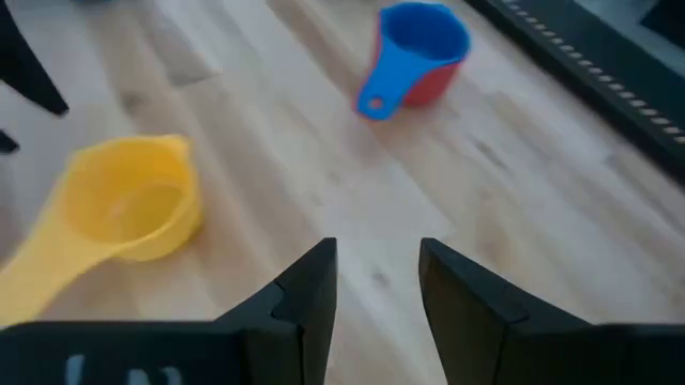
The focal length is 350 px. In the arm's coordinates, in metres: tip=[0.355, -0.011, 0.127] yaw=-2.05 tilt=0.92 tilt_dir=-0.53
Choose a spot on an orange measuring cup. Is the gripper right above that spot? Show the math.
Orange measuring cup: pixel (122, 212)
Where the gripper would land: (349, 333)
Gap right in the image ≈ -0.161 m
Gap up in the image ≈ 0.075 m
Image right, in the arm's axes = (cos(yaw), sin(yaw)) = (cos(-2.05), sin(-2.05)) = (-0.461, -0.887)
Image up, in the arm's axes = (-sin(yaw), cos(yaw)) = (0.887, -0.461)
Move = gap right × image right + gap up × image up = -0.161 × (-0.461, -0.887) + 0.075 × (0.887, -0.461) = (0.141, 0.108) m
Goal = tip + move = (0.355, -0.011) + (0.141, 0.108) = (0.496, 0.097) m
Length of the move = √(0.141² + 0.108²) = 0.178 m
Lined up (within 0.02 m)? 0.178 ≥ 0.02, so no
